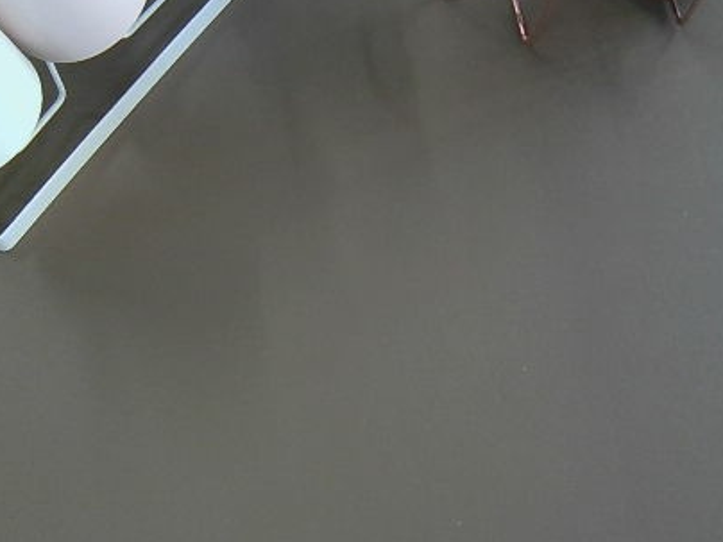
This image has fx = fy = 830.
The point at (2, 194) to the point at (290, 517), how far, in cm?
22.2

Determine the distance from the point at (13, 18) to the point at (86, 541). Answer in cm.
23.1

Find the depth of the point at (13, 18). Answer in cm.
35.3

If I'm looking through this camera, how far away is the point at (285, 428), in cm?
39.7

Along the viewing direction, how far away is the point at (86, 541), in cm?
37.8

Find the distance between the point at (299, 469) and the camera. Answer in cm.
39.1

